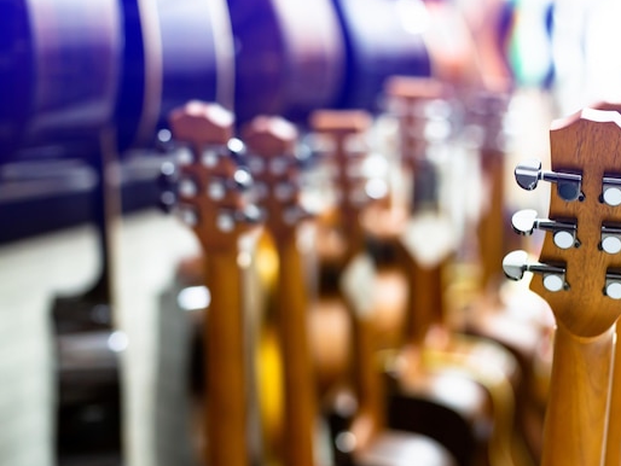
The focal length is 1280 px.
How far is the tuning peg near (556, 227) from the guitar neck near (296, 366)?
About 55.9 centimetres.

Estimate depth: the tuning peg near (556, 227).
About 98.2 centimetres.

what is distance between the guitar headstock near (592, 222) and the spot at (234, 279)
About 43.1 centimetres.

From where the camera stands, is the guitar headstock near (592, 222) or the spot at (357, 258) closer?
The guitar headstock near (592, 222).

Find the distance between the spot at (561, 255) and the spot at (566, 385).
About 10.7 centimetres.

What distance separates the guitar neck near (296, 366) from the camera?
About 146.7 centimetres.

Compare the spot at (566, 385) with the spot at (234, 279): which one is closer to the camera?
The spot at (566, 385).

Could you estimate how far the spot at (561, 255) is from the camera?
About 99.6 centimetres.

